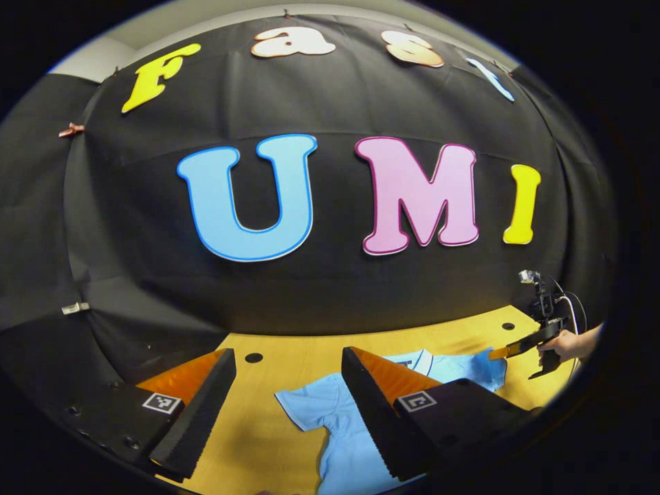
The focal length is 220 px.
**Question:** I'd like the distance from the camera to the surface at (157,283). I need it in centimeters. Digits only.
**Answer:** 47.5

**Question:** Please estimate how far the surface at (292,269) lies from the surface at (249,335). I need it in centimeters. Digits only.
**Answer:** 30.2

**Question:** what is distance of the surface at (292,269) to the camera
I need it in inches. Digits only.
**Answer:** 19.7

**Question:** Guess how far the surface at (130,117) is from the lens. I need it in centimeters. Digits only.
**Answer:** 31.0

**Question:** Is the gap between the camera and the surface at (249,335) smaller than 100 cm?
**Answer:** Yes

